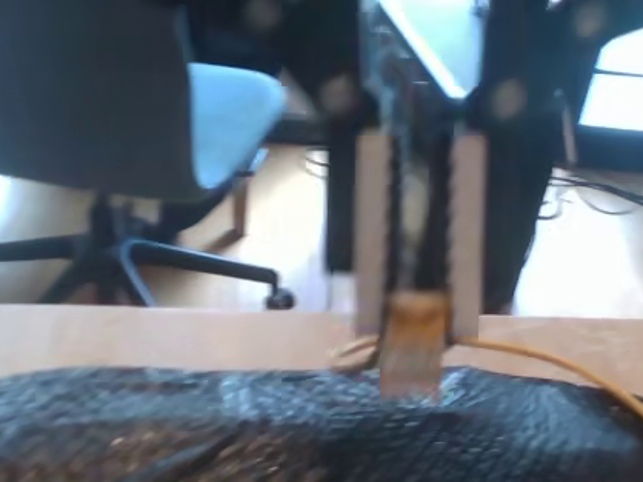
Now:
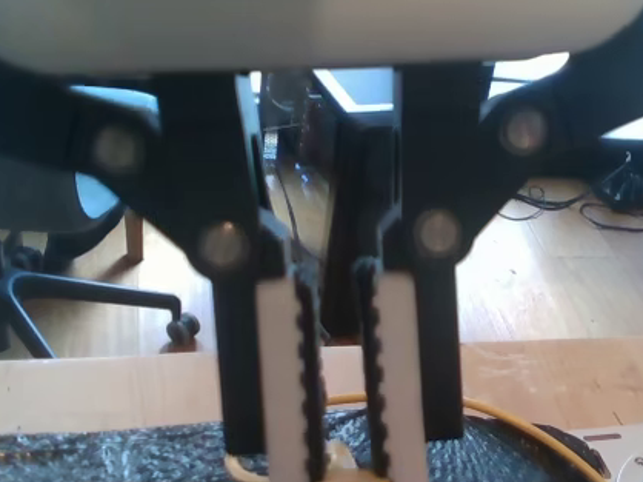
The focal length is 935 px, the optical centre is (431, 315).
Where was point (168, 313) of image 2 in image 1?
[266, 287]
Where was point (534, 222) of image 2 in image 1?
[630, 217]
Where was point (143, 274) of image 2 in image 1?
[245, 250]
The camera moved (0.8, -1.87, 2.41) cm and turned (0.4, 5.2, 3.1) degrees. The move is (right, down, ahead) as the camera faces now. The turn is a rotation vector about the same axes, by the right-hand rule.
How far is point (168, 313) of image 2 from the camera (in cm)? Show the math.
Match in image 1: (266, 287)
Lens distortion: small
Without the rotation = (266, 287) rotated by (-0.4, -5.2, -3.1) degrees = (176, 304)
Shift in y = 304 − 313 = -9 px, too small to triangulate
Depth by eye ≈ 192.2 cm
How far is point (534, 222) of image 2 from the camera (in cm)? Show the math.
Match in image 1: (630, 217)
Lens distortion: small
Without the rotation = (630, 217) rotated by (-0.4, -5.2, -3.1) degrees = (537, 217)
Shift in y = 217 − 222 = -5 px, too small to triangulate
Depth by eye ≈ 255.9 cm
